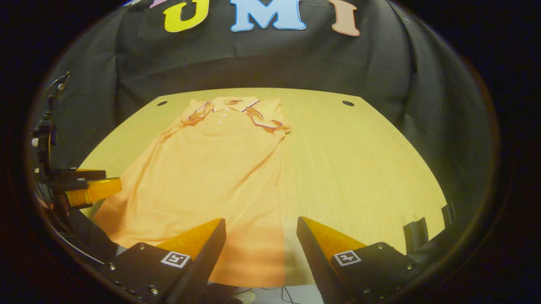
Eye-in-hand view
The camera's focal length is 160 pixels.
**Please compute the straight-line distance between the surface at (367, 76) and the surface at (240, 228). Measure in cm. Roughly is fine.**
approximately 86 cm

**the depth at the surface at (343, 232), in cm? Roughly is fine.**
approximately 18 cm

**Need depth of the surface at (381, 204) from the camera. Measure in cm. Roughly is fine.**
approximately 21 cm

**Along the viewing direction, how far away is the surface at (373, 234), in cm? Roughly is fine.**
approximately 17 cm

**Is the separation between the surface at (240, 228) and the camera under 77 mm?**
no

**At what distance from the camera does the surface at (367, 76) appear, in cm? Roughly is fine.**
approximately 58 cm

